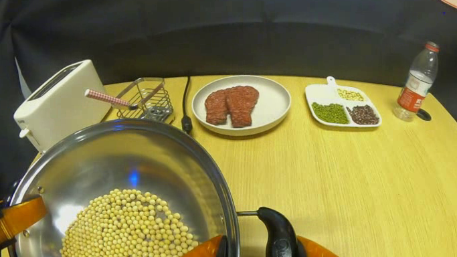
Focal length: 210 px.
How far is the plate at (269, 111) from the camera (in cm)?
43.1
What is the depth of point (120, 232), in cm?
17.3
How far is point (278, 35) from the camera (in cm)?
45.5
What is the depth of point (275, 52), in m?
0.493
